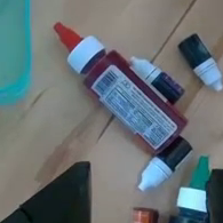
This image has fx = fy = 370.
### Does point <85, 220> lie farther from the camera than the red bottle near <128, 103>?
Nope

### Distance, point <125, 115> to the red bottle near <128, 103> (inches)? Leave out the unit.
0.4

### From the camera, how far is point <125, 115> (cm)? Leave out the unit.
26.1

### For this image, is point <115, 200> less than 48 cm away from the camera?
Yep

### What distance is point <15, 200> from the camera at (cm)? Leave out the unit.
26.8

